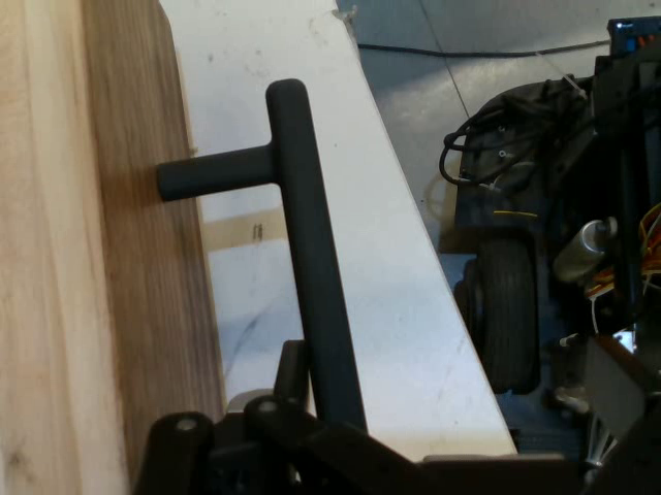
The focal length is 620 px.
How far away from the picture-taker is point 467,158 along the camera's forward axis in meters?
0.722

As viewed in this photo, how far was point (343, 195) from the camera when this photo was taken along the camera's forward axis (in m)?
0.278

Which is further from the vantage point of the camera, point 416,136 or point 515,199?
point 416,136

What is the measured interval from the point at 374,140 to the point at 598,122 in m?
0.349

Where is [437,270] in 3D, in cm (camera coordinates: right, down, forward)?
(4.5, 1.0, 26.6)

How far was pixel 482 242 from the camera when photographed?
69.6cm

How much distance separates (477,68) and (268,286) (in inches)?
28.65

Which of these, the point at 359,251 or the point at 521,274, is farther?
the point at 521,274

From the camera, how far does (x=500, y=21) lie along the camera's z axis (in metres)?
0.916

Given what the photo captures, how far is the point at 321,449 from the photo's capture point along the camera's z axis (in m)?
0.109

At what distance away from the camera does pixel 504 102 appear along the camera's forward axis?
0.705 meters

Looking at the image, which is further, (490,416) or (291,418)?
(490,416)

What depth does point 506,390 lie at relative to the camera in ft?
2.126

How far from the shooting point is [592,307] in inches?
23.75

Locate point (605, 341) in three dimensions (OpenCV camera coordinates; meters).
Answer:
(0.071, 0.024, 0.162)

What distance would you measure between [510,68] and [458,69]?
0.074 meters

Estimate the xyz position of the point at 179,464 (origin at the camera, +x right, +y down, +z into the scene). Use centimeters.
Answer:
(-2.6, 3.7, 10.8)

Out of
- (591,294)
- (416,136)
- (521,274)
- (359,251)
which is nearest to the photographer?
(359,251)

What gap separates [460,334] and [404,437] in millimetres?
48

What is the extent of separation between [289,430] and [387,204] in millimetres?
167

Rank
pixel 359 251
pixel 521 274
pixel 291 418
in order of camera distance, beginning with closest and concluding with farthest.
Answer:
1. pixel 291 418
2. pixel 359 251
3. pixel 521 274

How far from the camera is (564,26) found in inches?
35.60

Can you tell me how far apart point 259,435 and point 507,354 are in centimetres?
56.7
